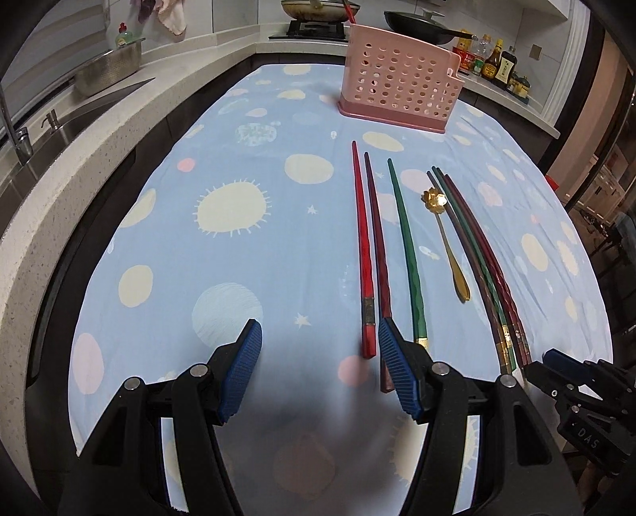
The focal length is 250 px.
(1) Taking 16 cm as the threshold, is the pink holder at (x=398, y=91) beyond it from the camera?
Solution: yep
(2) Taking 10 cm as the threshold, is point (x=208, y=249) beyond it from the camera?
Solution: yep
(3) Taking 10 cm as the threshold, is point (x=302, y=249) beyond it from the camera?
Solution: yep
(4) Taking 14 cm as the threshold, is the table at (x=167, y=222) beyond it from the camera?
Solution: yep
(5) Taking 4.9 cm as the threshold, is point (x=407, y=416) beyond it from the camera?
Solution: yep
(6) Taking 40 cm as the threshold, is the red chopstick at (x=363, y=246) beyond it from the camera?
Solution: nope
